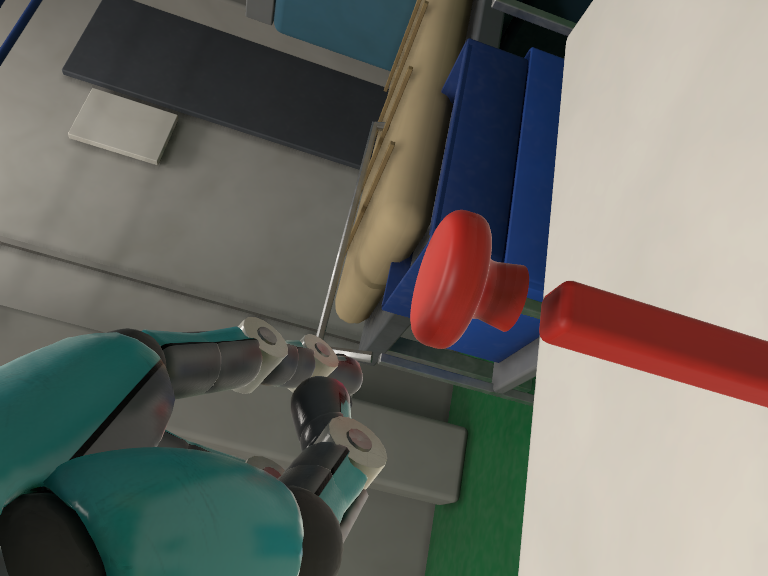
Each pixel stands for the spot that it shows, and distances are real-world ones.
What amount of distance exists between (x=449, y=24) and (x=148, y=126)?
2.237m

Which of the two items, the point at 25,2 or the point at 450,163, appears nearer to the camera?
the point at 450,163

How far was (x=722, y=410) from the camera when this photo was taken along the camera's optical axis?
0.366 m

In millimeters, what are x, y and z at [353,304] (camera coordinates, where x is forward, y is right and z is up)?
(2178, -109, -59)

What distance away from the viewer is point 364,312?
2230 mm

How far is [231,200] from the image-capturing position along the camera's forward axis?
355.8 cm

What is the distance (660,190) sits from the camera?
0.502 m

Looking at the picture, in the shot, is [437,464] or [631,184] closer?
[631,184]

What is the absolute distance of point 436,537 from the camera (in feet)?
9.831

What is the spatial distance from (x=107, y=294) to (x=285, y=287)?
0.926 m

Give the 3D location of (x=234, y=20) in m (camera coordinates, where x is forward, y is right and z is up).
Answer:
(3.421, -0.842, 1.507)

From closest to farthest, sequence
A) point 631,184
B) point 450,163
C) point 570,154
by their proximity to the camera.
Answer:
point 631,184, point 570,154, point 450,163

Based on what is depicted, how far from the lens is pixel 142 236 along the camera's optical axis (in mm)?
3339

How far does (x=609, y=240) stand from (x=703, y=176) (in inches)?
4.77

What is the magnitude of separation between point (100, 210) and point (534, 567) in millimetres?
3345

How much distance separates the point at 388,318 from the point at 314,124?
7.312 ft

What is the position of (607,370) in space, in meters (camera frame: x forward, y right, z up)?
(0.502, 0.185, -0.068)

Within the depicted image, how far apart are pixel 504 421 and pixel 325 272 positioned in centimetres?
143.1

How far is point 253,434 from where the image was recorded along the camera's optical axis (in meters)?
2.700

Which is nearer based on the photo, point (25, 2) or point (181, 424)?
point (181, 424)

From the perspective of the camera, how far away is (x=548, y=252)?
692mm

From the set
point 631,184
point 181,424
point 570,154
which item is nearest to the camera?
point 631,184

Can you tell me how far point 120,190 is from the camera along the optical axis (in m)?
3.409
